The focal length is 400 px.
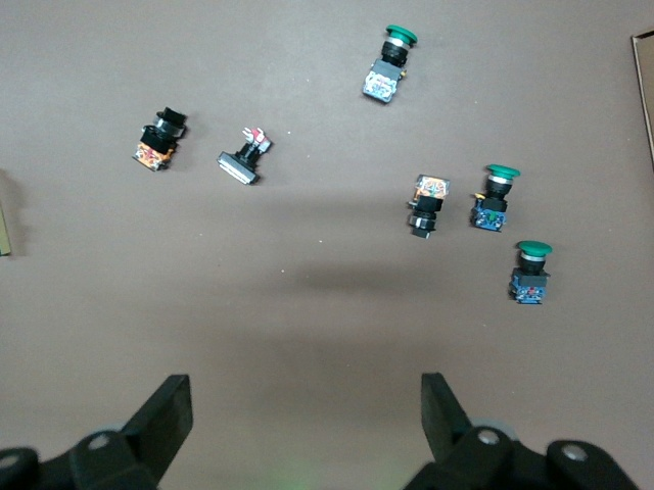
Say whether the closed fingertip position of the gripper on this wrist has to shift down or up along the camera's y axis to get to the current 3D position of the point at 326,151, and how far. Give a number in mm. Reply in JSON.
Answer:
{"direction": "up", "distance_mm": 181}

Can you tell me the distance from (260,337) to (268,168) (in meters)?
0.243

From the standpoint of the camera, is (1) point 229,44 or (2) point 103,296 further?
(2) point 103,296

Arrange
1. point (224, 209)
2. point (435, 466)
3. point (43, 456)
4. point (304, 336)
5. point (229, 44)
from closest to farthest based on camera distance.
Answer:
point (435, 466), point (229, 44), point (224, 209), point (304, 336), point (43, 456)

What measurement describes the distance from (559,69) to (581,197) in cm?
16.0

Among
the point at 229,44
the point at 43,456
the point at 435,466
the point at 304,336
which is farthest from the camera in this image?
the point at 43,456

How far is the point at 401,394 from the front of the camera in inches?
23.18

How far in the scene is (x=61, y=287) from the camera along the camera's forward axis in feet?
1.875

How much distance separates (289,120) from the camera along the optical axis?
49.5 centimetres

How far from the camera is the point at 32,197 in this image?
1.766 feet

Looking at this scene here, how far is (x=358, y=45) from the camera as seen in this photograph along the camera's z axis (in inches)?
18.45

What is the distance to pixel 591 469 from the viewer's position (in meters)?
0.091

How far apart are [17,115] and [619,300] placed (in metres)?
0.838

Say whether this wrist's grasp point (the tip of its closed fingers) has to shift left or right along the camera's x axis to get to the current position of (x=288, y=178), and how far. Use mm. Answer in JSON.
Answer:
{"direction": "left", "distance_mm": 42}

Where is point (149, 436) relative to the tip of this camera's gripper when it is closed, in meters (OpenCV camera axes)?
(-0.044, -0.001, -0.043)

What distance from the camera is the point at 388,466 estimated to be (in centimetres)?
62.4

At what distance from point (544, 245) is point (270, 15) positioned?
440 millimetres

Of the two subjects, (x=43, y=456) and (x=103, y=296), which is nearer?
(x=103, y=296)

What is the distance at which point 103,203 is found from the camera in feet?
1.756

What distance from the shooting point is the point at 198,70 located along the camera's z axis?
485 mm

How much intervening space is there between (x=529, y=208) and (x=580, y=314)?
17.2 cm

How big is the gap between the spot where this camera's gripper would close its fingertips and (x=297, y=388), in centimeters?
45.9

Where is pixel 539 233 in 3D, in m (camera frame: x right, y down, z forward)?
(0.275, -0.018, 0.516)

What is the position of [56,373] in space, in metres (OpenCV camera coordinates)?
(-0.426, 0.198, 0.611)

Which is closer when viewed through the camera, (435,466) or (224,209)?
(435,466)

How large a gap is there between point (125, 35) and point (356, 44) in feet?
0.925

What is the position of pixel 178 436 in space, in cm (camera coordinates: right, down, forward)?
(-5.4, 6.8, 13.9)
